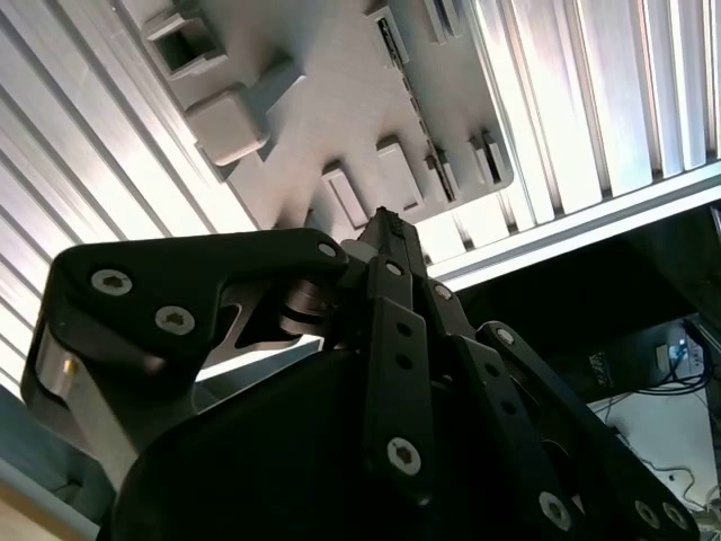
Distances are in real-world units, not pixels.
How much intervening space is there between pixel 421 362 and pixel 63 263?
0.07 meters

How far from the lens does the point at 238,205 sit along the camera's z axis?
1.244ft

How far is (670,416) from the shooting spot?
1312mm

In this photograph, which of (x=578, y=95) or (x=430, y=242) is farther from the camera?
(x=430, y=242)

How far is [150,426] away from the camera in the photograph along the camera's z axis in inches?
2.76

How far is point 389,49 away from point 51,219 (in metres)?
0.32

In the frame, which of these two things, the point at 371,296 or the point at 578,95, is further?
the point at 578,95

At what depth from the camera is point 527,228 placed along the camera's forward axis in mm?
385

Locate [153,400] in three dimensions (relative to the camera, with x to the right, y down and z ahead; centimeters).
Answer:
(-3.4, 2.2, 7.4)

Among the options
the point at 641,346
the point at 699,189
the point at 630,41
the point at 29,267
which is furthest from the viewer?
the point at 641,346

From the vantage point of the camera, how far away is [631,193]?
14.31 inches

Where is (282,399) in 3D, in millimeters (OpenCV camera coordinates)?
(-13, 22, 75)

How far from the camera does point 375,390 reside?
0.08 meters

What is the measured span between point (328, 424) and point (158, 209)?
0.36 meters

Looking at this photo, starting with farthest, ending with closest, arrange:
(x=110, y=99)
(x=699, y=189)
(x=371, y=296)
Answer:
(x=699, y=189), (x=110, y=99), (x=371, y=296)

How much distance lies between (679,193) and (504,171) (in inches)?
6.32

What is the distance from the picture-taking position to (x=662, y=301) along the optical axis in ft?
3.32

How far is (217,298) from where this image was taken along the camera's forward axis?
8.7 cm

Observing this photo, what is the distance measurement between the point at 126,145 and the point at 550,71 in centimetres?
32.6

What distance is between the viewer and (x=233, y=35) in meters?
0.30

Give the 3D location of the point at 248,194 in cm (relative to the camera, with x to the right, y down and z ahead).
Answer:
(-9.1, -6.0, 36.7)

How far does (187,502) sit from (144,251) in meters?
0.05

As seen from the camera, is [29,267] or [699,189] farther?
[29,267]
